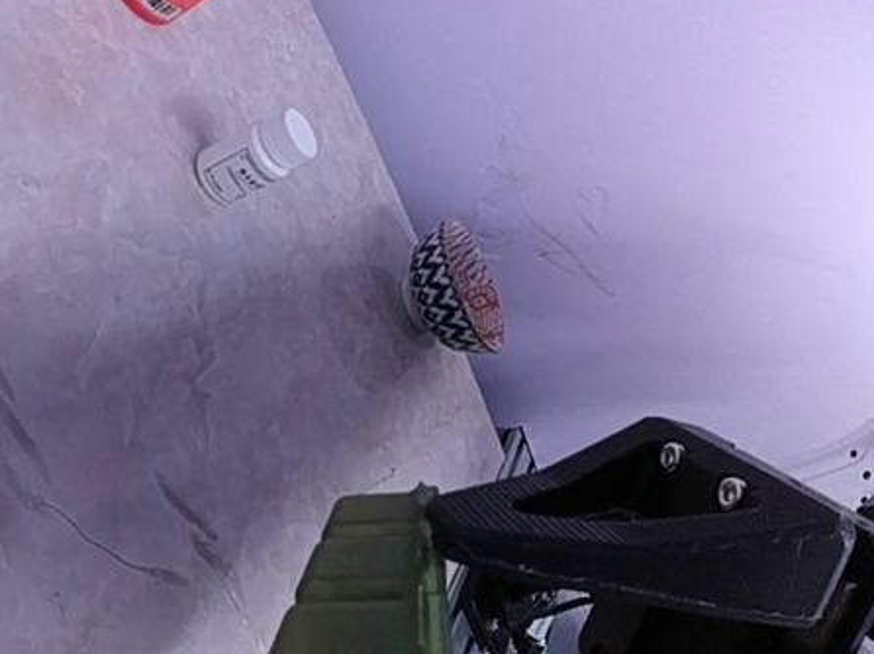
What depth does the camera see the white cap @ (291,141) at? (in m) Estimated at 0.330 metres.
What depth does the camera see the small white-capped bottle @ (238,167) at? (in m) Estimated at 0.341 metres.
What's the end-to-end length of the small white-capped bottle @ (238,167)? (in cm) My estimate is 6.5 centimetres.
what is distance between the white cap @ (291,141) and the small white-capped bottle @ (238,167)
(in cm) I'd say 3.1 centimetres.
